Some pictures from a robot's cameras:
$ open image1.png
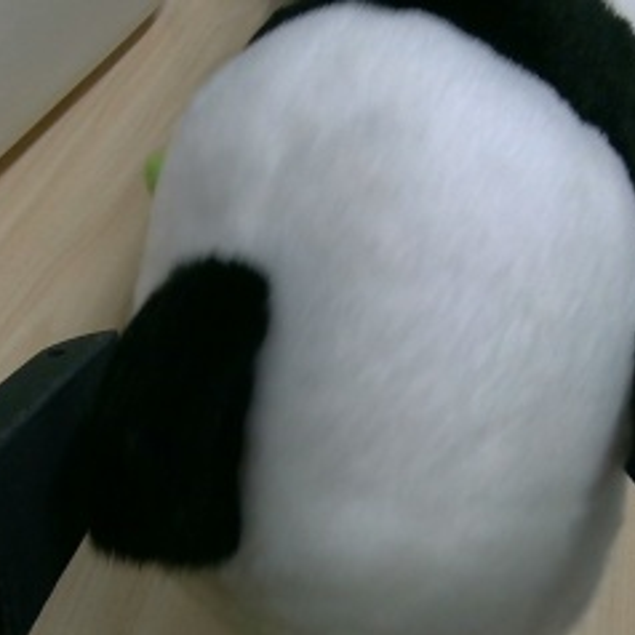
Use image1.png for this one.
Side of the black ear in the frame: left.
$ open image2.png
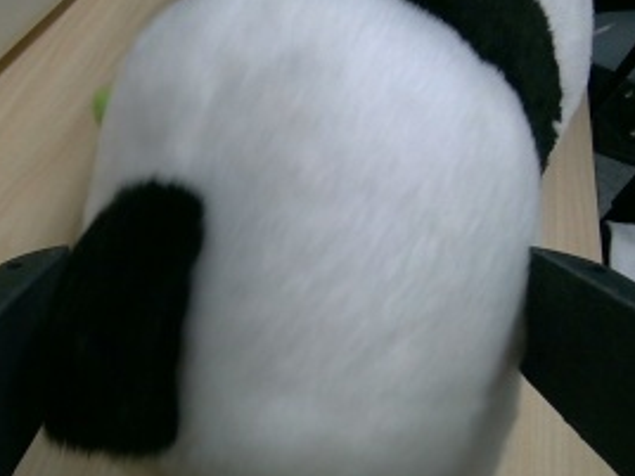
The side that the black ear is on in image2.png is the left.
